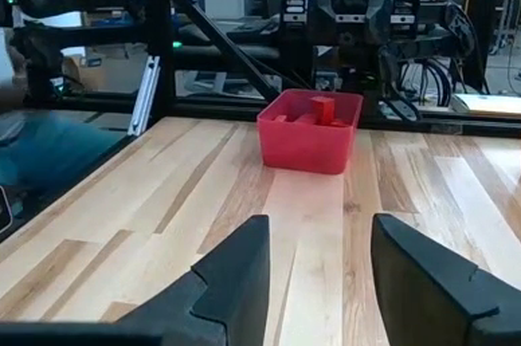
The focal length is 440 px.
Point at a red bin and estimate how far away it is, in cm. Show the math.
Pixel: (309, 137)
Endpoints: (257, 123), (354, 136)
Apparent size = √((354 - 257)² + (136 - 123)²) = 98 px
Real size ≈ 12.3 cm
Depth = focal length × real size / apparent size = 440 × 12.3 / 98 = 55.2 cm
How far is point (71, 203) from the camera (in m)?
0.456
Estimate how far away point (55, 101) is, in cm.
81.3
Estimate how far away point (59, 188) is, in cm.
48.7
